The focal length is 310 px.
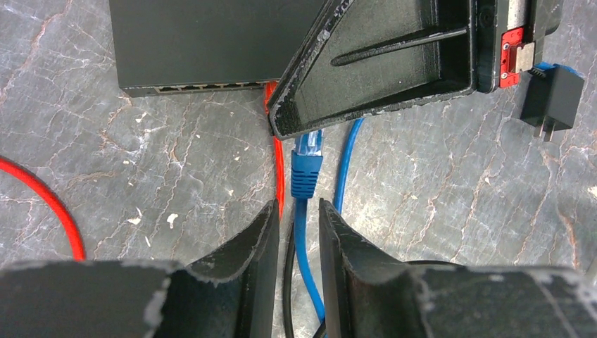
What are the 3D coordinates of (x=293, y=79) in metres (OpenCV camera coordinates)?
(-0.004, -0.035, 0.119)

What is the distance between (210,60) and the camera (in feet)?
0.681

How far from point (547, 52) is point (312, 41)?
316mm

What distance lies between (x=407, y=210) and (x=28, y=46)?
0.309m

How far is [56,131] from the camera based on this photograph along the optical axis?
20.8cm

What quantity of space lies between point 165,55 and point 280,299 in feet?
0.642

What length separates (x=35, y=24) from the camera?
20.7cm

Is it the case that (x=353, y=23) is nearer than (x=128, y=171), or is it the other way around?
(x=353, y=23)

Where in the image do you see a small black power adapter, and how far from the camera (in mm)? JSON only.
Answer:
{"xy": [552, 95], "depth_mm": 274}

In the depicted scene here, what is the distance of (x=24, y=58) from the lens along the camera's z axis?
20.5 centimetres

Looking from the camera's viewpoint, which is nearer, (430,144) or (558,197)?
(430,144)

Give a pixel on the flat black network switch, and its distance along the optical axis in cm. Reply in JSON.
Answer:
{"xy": [197, 42], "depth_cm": 20.6}

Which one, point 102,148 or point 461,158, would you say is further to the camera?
point 461,158

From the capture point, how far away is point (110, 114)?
21.6 centimetres

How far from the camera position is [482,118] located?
286 millimetres

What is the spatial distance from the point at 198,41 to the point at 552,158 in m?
0.344

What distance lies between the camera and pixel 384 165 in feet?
0.860

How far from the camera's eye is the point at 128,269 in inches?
1.33

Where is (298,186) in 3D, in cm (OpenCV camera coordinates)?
(-0.2, 0.8, 14.7)
